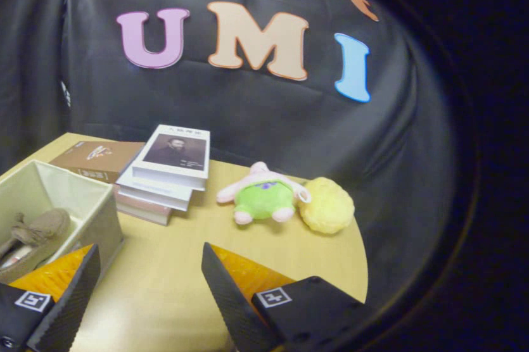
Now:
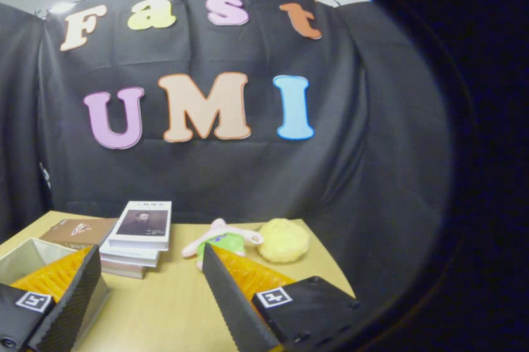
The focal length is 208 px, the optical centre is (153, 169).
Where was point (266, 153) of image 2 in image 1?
[320, 103]
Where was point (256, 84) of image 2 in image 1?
[316, 34]
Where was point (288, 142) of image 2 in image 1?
[344, 99]
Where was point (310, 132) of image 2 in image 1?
[366, 97]
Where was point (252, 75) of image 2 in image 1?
[313, 24]
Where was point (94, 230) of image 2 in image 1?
[115, 154]
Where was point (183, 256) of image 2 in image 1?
[218, 202]
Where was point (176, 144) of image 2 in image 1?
[222, 71]
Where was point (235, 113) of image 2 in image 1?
[292, 53]
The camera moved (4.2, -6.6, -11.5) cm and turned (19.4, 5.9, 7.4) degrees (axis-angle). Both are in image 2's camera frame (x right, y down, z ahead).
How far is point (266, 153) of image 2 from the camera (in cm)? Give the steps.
Match in image 1: (320, 103)
Lens distortion: too large to triangulate
Depth: about 78.2 cm
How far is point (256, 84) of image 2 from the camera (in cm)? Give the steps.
Match in image 1: (316, 34)
Lens distortion: too large to triangulate
Depth: about 71.4 cm
